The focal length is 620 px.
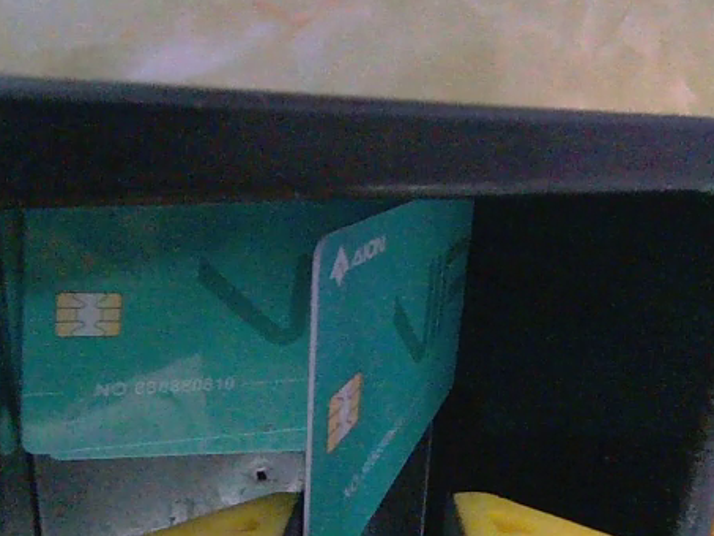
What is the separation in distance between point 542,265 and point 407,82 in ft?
0.175

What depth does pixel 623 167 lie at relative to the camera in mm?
74

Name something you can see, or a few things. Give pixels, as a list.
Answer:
- teal card (379, 369)

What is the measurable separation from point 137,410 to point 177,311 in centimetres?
2.2

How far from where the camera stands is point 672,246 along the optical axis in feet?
0.324

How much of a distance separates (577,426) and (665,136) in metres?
0.066

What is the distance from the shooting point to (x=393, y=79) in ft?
0.469

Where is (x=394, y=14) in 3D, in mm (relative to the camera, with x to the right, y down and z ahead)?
(8, -56, 139)

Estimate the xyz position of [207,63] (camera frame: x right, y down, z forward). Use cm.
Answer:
(-3.0, -4.1, 12.5)

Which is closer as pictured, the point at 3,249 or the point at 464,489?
the point at 3,249

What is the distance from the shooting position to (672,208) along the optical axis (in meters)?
0.098

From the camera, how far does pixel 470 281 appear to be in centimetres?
14.6

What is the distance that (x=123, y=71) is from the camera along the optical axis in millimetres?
120

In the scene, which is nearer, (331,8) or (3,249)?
(3,249)

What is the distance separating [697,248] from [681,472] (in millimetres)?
37

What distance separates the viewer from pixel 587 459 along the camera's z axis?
0.119 m

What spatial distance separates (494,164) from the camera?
0.216 ft
